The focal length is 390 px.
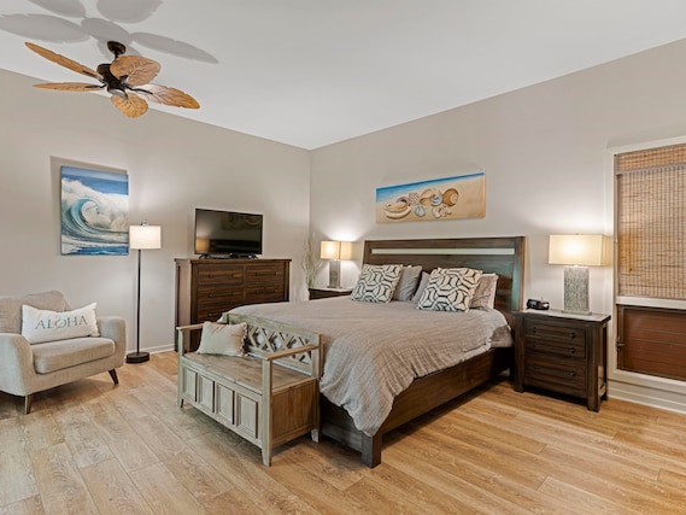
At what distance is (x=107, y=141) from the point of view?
4.39m

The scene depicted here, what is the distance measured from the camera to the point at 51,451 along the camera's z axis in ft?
8.05

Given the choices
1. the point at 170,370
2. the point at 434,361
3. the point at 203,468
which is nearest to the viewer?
the point at 203,468

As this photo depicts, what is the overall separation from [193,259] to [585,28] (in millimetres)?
4314

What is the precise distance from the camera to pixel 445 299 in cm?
360

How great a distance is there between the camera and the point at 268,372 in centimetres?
223

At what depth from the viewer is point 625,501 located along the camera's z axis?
77.2 inches

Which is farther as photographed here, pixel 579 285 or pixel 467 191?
pixel 467 191

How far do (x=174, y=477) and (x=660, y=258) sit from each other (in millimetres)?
3868

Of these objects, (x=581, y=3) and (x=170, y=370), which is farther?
(x=170, y=370)

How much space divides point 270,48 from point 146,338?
3533 millimetres

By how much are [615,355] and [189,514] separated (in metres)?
3.46

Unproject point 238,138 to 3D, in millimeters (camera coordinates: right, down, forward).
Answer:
(-1468, -1673, 5511)

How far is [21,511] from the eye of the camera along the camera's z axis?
1.89 metres

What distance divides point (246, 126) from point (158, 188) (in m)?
1.40

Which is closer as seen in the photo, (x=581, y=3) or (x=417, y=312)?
(x=581, y=3)

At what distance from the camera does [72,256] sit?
4.19 m

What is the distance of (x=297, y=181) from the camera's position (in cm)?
626

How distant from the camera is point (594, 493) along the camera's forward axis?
2023 mm

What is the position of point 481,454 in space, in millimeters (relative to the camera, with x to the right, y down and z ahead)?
(864, 1224, 2421)

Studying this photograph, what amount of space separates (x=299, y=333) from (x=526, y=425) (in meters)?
1.79

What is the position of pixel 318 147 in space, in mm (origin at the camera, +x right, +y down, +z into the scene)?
(-383, -1752, 6255)

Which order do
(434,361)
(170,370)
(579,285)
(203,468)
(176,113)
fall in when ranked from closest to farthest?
(203,468) → (434,361) → (579,285) → (170,370) → (176,113)
